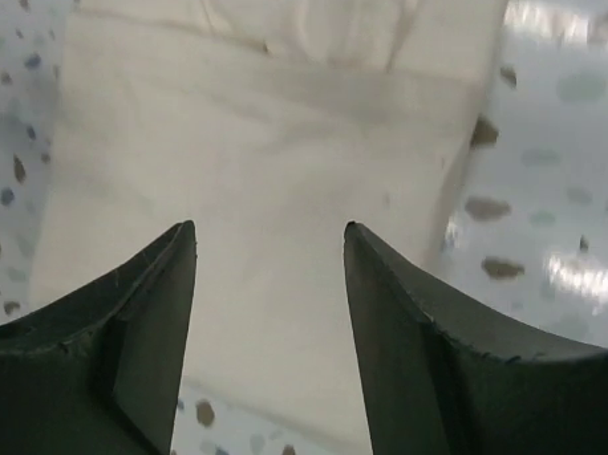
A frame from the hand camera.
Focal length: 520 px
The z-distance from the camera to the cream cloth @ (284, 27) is twenty-eight centimetres.
